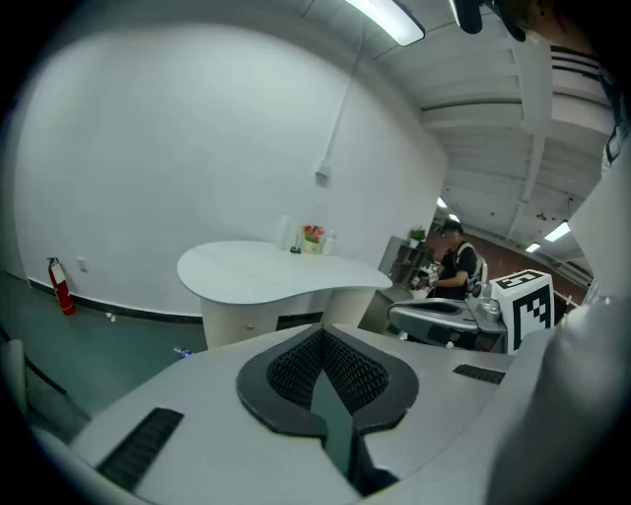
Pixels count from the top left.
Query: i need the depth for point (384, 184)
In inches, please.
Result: About 47.0 in.
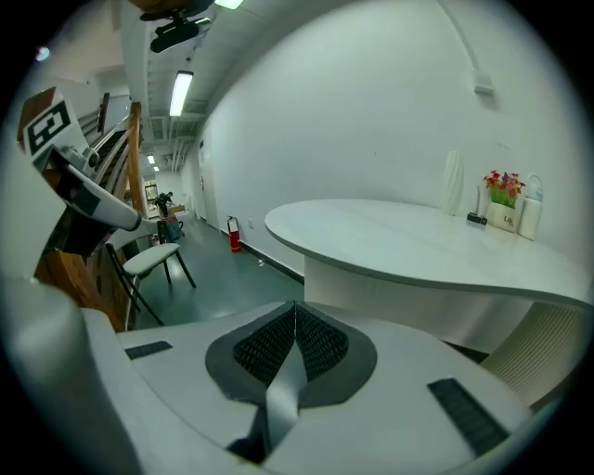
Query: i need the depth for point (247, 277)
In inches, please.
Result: About 49.0 in.
